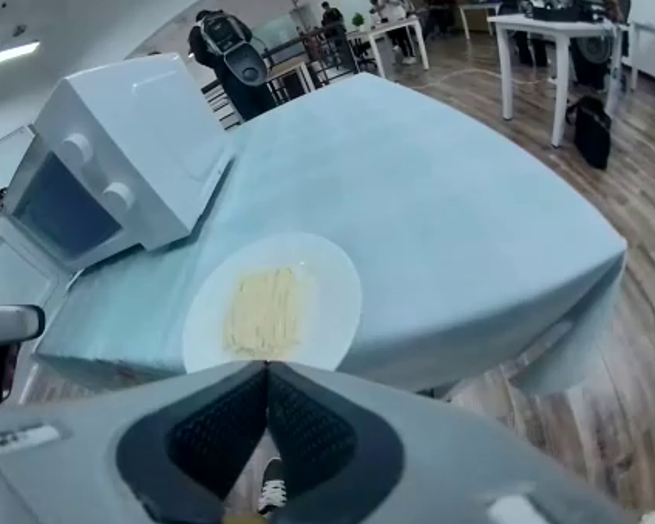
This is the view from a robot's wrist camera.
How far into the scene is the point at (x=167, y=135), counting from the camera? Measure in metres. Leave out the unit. 0.244
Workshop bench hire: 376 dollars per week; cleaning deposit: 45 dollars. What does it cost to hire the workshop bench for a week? Hiring the workshop bench costs 376 dollars per week.
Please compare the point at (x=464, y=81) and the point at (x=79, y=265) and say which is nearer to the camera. point at (x=79, y=265)
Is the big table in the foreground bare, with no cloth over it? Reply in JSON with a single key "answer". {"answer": "no"}
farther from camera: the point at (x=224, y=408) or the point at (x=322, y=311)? point at (x=322, y=311)
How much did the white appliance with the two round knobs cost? I can't tell from the photo what the appliance cost.
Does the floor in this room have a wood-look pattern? Yes, the floor has a wood-look plank pattern.
